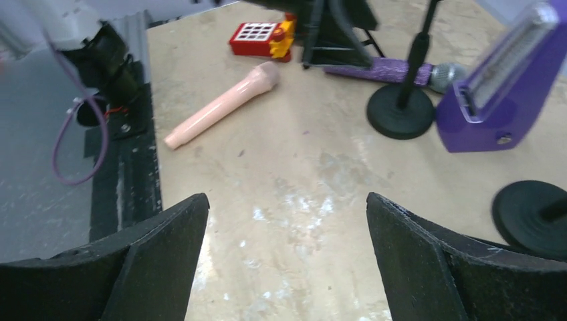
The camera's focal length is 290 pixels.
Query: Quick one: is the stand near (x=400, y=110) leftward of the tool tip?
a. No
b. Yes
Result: a.
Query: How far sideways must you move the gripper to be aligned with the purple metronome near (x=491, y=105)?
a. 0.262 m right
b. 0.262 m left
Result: a.
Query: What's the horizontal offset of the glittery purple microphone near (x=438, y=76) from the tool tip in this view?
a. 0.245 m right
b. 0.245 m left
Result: a.
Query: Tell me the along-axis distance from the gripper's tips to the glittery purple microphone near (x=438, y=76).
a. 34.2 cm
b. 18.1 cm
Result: a.
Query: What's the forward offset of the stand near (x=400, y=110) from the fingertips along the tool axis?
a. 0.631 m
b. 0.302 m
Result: b.
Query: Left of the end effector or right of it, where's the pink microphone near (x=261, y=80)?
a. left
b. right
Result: a.
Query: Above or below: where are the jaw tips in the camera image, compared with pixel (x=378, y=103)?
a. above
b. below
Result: b.
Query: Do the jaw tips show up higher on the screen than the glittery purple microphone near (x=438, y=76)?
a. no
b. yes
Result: a.
